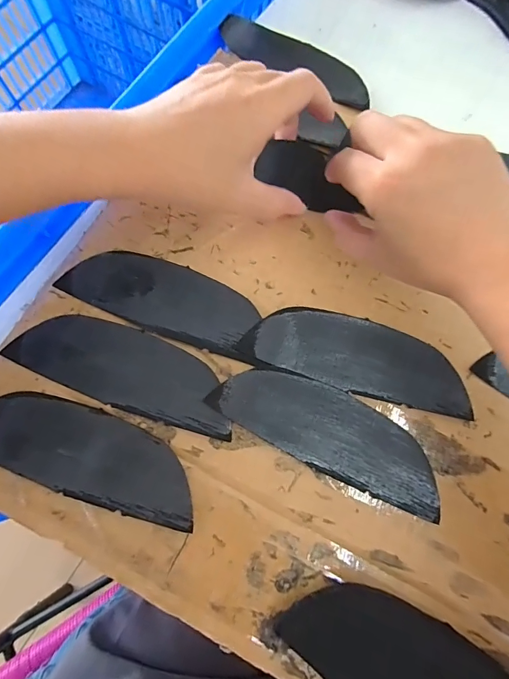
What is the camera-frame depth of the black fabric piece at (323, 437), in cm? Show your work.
Edge pixels: (207, 396), (439, 512)
True size across the line of sight ≈ 15.4 cm
Size in pixels = √((439 − 207)² + (512 − 396)²) = 259 px
Focal length ≈ 400 px
Depth = focal length × true size / size in pixels = 400 × 15.4 / 259 = 23.8 cm
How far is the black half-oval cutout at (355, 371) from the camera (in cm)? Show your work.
Edge pixels: (241, 339), (473, 415)
True size across the line of sight ≈ 15.3 cm
Size in pixels = √((473 − 241)² + (415 − 339)²) = 244 px
Depth = focal length × true size / size in pixels = 400 × 15.3 / 244 = 25.1 cm
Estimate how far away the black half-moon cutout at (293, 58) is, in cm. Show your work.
Edge pixels: (219, 26), (369, 94)
True size across the line of sight ≈ 13.4 cm
Size in pixels = √((369 − 219)² + (94 − 26)²) = 165 px
Depth = focal length × true size / size in pixels = 400 × 13.4 / 165 = 32.5 cm
